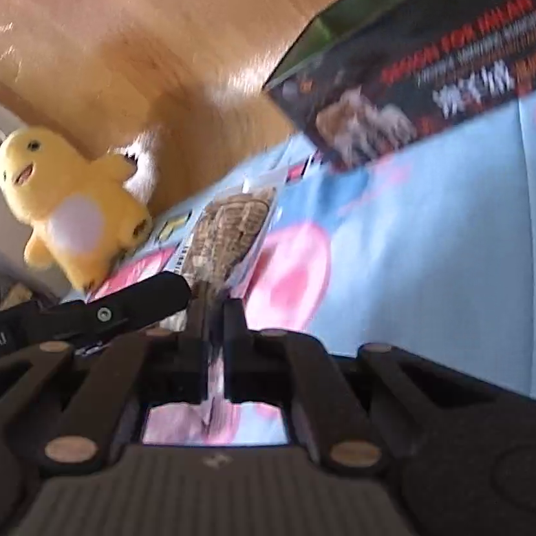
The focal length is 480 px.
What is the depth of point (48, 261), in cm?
61.9
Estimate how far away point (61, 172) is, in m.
0.567
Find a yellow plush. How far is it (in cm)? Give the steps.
Position in the image: (76, 206)
Edge pixels: (52, 131), (103, 281)
Size in the image = √((103 − 52)² + (281 − 131)²) = 158 px
Physical size ≈ 20.4 cm
Distance from the camera = focal length × physical size ÷ size in the image = 480 × 20.4 ÷ 158 = 62.0 cm
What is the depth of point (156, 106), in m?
0.615
